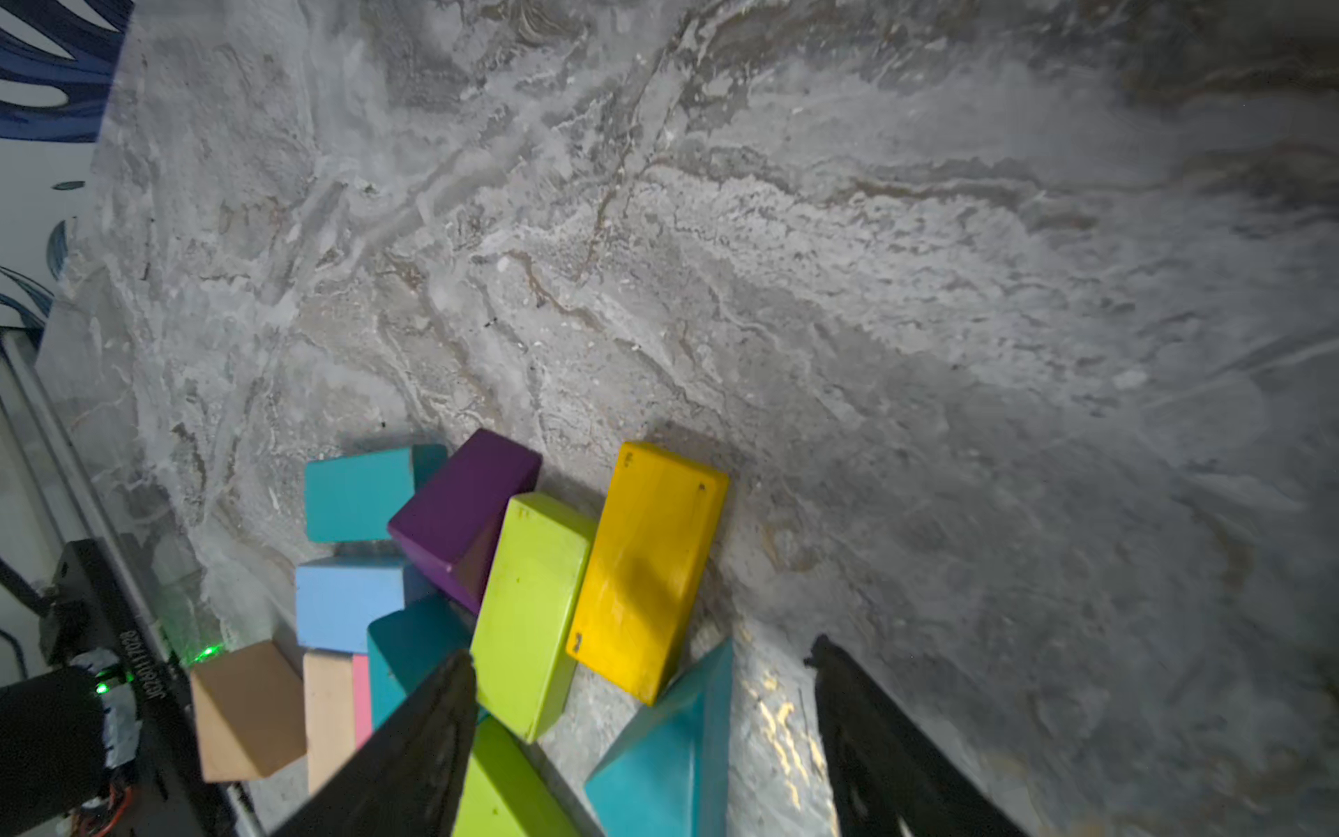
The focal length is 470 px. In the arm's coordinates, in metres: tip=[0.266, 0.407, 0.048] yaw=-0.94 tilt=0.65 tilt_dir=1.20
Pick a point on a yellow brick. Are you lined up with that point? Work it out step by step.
Yellow brick: pixel (653, 566)
Where the gripper would land if lowered vertically: (692, 628)
Error right in the image ≈ -0.009 m
Error up in the image ≈ 0.015 m
Image right, in the arm's axes = (cos(yaw), sin(yaw)) = (cos(-0.94), sin(-0.94)) = (0.590, -0.808)
Image up, in the arm's axes = (-sin(yaw), cos(yaw)) = (0.808, 0.590)
Move = error right × image right + error up × image up = -0.009 × (0.590, -0.808) + 0.015 × (0.808, 0.590) = (0.007, 0.016) m
Goal = tip + move = (0.266, 0.407) + (0.007, 0.016) = (0.273, 0.423) m
Length of the move = √(0.007² + 0.016²) = 0.017 m
Lined up (within 0.02 m)? 0.017 < 0.02, so yes
